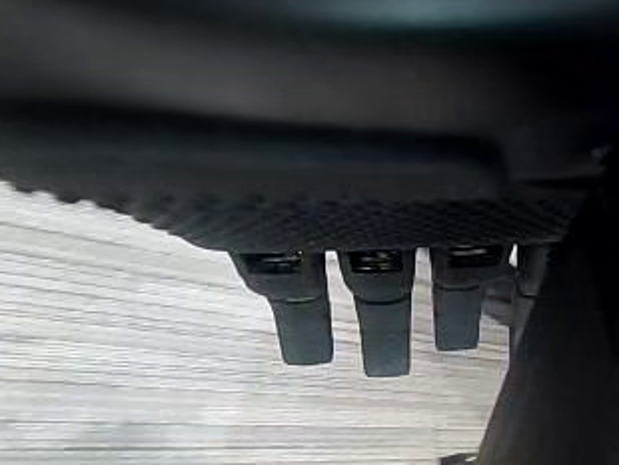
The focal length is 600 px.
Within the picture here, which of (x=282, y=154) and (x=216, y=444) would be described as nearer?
(x=282, y=154)

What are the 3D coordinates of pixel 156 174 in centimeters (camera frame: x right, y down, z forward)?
(-1.5, -0.6, 7.0)

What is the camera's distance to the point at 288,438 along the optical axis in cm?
65.3

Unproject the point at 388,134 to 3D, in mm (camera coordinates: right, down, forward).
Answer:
(8, -10, 60)

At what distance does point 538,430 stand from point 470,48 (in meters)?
0.042

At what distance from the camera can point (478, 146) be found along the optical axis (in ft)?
0.198

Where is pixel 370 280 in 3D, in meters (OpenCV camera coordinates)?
(0.013, 0.010, 0.132)

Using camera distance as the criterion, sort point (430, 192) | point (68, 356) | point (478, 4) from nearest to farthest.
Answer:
point (478, 4), point (430, 192), point (68, 356)

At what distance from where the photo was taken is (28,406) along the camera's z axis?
1.864 feet

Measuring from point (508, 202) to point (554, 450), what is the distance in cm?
3.1

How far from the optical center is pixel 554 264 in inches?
2.62

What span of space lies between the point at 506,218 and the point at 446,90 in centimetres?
3.0

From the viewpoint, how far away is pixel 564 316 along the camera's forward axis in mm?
62

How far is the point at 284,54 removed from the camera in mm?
54

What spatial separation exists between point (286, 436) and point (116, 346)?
7.53 inches

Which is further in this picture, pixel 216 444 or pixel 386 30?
pixel 216 444

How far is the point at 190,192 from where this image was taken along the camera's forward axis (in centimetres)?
7.5

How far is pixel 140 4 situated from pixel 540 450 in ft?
0.187

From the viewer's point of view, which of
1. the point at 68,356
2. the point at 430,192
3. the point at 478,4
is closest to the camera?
the point at 478,4

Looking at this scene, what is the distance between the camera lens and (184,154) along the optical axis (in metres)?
0.067

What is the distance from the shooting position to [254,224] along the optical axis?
8.7cm

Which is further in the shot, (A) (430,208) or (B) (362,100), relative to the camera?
(A) (430,208)

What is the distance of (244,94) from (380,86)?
1.2 centimetres
